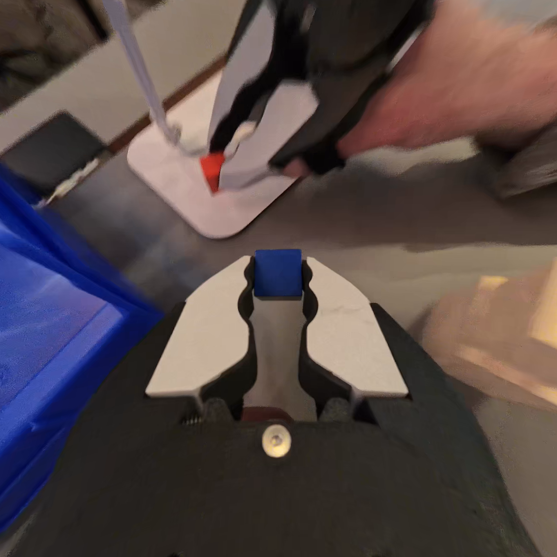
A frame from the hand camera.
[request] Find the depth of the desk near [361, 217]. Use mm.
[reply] 206 mm
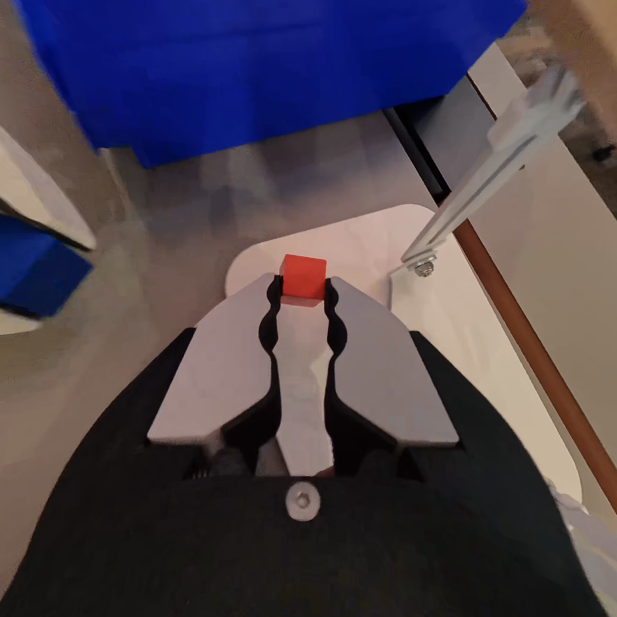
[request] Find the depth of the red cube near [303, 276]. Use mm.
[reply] 136 mm
